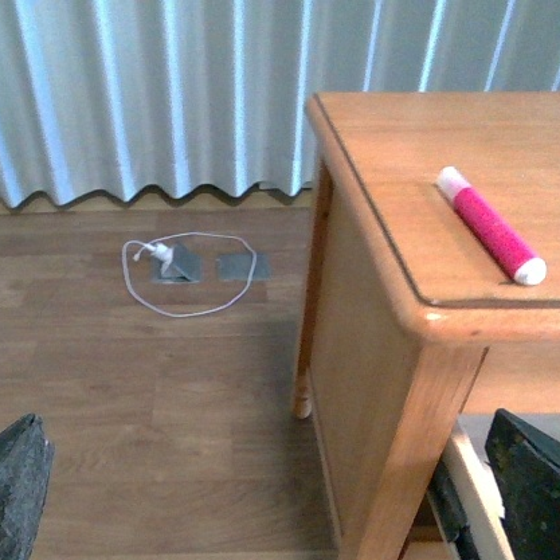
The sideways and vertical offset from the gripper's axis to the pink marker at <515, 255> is 161 millimetres to the right and 46 millimetres down.
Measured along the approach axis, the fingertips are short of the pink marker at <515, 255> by 199 millimetres.
